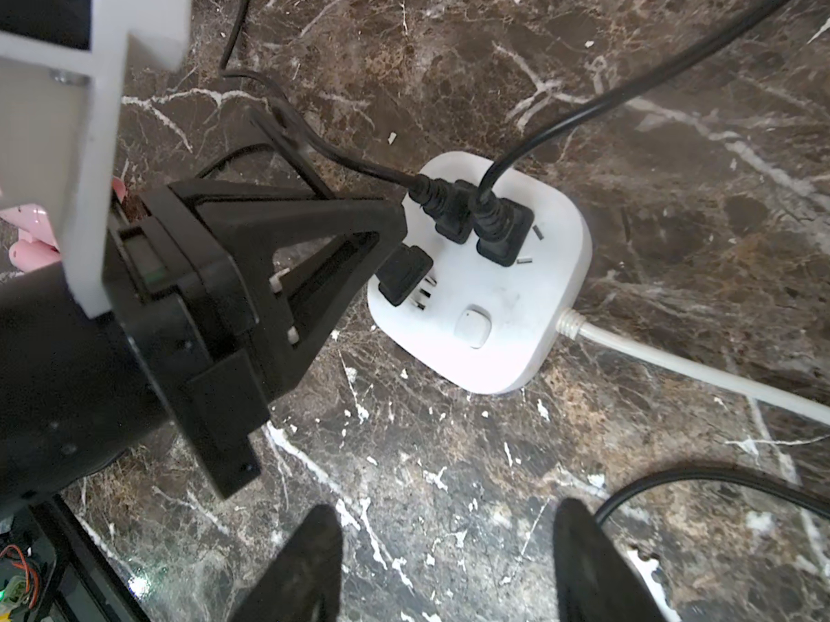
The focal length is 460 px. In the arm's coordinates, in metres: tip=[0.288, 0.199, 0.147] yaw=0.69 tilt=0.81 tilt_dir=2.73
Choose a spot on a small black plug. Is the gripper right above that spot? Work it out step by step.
Small black plug: pixel (407, 266)
Where the gripper would land: (572, 453)
Offset right in the picture ≈ -0.061 m
Offset up in the picture ≈ 0.078 m
Picture right, in the arm's axes = (cos(yaw), sin(yaw)) = (cos(0.69), sin(0.69)) = (0.771, 0.637)
Picture up, in the arm's axes = (-sin(yaw), cos(yaw)) = (-0.637, 0.771)
Move = offset right × picture right + offset up × picture up = -0.061 × (0.771, 0.637) + 0.078 × (-0.637, 0.771) = (-0.097, 0.021) m
New position = tip + move = (0.288, 0.199) + (-0.097, 0.021) = (0.191, 0.220) m
Distance to move = √((-0.097)² + 0.021²) = 0.099 m
Lined up (within 0.02 m)? 0.099 ≥ 0.02, so no
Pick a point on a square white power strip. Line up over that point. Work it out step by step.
Square white power strip: pixel (476, 324)
Where the gripper would land: (572, 453)
Offset right in the picture ≈ -0.034 m
Offset up in the picture ≈ 0.054 m
Picture right, in the arm's axes = (cos(yaw), sin(yaw)) = (cos(0.69), sin(0.69)) = (0.771, 0.637)
Picture up, in the arm's axes = (-sin(yaw), cos(yaw)) = (-0.637, 0.771)
Move = offset right × picture right + offset up × picture up = -0.034 × (0.771, 0.637) + 0.054 × (-0.637, 0.771) = (-0.061, 0.020) m
New position = tip + move = (0.288, 0.199) + (-0.061, 0.020) = (0.227, 0.219) m
Distance to move = √((-0.061)² + 0.020²) = 0.064 m
Lined up already (within 0.02 m)? 0.064 ≥ 0.02, so no
